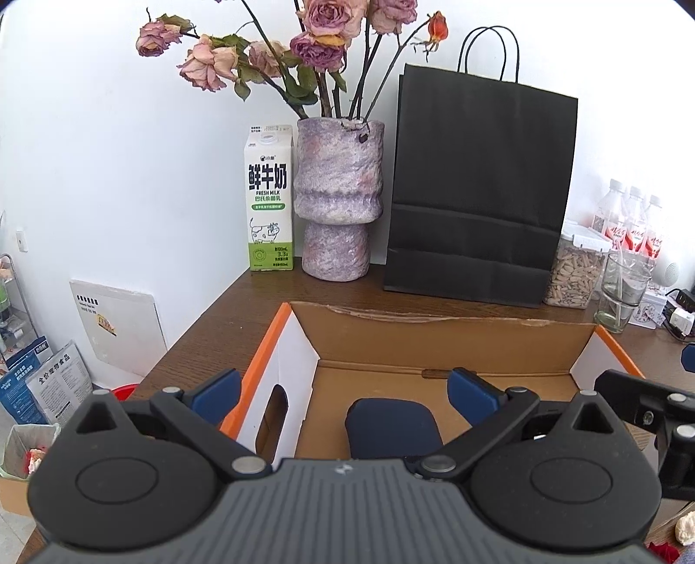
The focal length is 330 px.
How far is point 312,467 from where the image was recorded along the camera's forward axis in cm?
5.7

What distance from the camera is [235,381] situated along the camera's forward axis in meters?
0.129

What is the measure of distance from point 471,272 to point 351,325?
239 millimetres

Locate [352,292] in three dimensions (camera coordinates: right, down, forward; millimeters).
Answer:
(12, 3, 476)

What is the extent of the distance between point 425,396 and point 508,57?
531 millimetres

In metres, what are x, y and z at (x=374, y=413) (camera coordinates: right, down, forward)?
(0.022, 0.093, 0.232)

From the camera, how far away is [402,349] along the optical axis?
305 mm

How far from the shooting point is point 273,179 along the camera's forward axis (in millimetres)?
460

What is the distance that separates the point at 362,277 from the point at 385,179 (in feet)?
0.529

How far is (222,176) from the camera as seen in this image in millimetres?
566

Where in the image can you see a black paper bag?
(478, 191)

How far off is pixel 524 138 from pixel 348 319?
0.338 metres

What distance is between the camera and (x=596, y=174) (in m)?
0.432

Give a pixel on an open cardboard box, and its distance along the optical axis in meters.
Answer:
(439, 343), 0.298 meters

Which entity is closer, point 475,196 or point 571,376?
point 571,376

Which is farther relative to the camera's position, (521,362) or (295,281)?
(295,281)

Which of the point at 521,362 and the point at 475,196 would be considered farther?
the point at 475,196

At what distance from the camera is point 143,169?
58.3 centimetres

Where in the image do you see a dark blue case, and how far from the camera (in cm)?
(391, 427), 21.8 cm

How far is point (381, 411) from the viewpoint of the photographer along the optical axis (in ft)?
0.768

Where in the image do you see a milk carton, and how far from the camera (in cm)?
[269, 200], 47.4 cm
